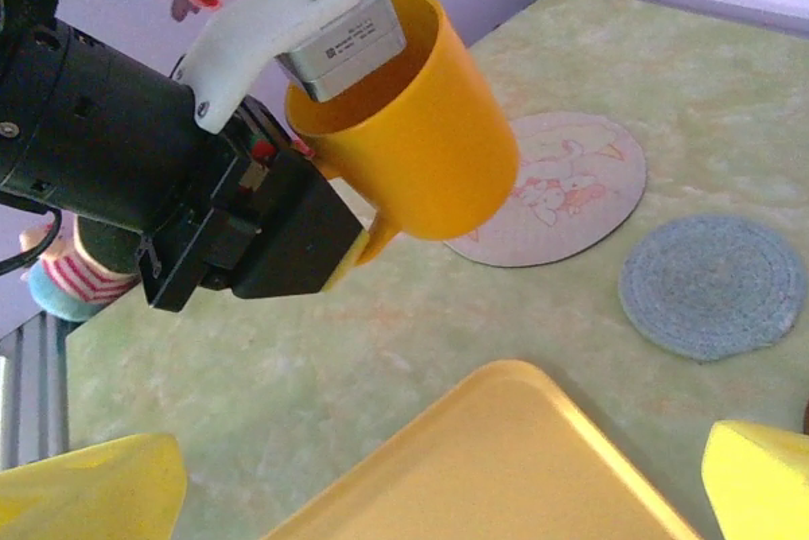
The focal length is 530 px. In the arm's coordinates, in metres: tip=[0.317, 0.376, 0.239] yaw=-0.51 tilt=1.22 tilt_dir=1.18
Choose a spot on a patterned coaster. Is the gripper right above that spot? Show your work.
Patterned coaster: pixel (571, 186)
Where the gripper would land: below the picture
Error right in the picture ≈ 0.045 m
Error up in the picture ≈ 0.291 m
Picture right, in the arm's axes = (cos(yaw), sin(yaw)) = (cos(-0.51), sin(-0.51)) = (0.873, -0.488)
Picture up, in the arm's axes = (-sin(yaw), cos(yaw)) = (0.488, 0.873)
Move = error right * picture right + error up * picture up = 0.045 * (0.873, -0.488) + 0.291 * (0.488, 0.873) = (0.181, 0.232) m
Goal = tip + move = (0.317, 0.376) + (0.181, 0.232) = (0.498, 0.608) m
Distance to move = sqrt(0.181^2 + 0.232^2) = 0.294 m
Lined up (within 0.02 m)? 0.294 >= 0.02, so no
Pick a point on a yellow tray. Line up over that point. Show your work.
Yellow tray: pixel (497, 476)
Where the gripper would land: below the picture
Error right in the picture ≈ -0.042 m
Error up in the picture ≈ 0.076 m
Picture right, in the arm's axes = (cos(yaw), sin(yaw)) = (cos(-0.51), sin(-0.51)) = (0.873, -0.488)
Picture up, in the arm's axes = (-sin(yaw), cos(yaw)) = (0.488, 0.873)
Move = error right * picture right + error up * picture up = -0.042 * (0.873, -0.488) + 0.076 * (0.488, 0.873) = (0.000, 0.087) m
Goal = tip + move = (0.317, 0.376) + (0.000, 0.087) = (0.317, 0.463) m
Distance to move = sqrt(0.000^2 + 0.087^2) = 0.087 m
Already lined up (within 0.02 m)? 0.087 >= 0.02, so no
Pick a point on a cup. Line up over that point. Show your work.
Cup: pixel (423, 125)
Where the gripper would land: below the picture
Error right in the picture ≈ -0.012 m
Error up in the picture ≈ 0.140 m
Picture right, in the arm's axes = (cos(yaw), sin(yaw)) = (cos(-0.51), sin(-0.51)) = (0.873, -0.488)
Picture up, in the arm's axes = (-sin(yaw), cos(yaw)) = (0.488, 0.873)
Move = error right * picture right + error up * picture up = -0.012 * (0.873, -0.488) + 0.140 * (0.488, 0.873) = (0.058, 0.128) m
Goal = tip + move = (0.317, 0.376) + (0.058, 0.128) = (0.375, 0.504) m
Distance to move = sqrt(0.058^2 + 0.128^2) = 0.141 m
Already lined up (within 0.02 m)? 0.141 >= 0.02, so no
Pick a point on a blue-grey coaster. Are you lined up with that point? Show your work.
Blue-grey coaster: pixel (712, 288)
Where the gripper would land: below the picture
Error right in the picture ≈ 0.108 m
Error up in the picture ≈ 0.167 m
Picture right, in the arm's axes = (cos(yaw), sin(yaw)) = (cos(-0.51), sin(-0.51)) = (0.873, -0.488)
Picture up, in the arm's axes = (-sin(yaw), cos(yaw)) = (0.488, 0.873)
Move = error right * picture right + error up * picture up = 0.108 * (0.873, -0.488) + 0.167 * (0.488, 0.873) = (0.176, 0.093) m
Goal = tip + move = (0.317, 0.376) + (0.176, 0.093) = (0.493, 0.469) m
Distance to move = sqrt(0.176^2 + 0.093^2) = 0.199 m
Lined up (within 0.02 m)? 0.199 >= 0.02, so no
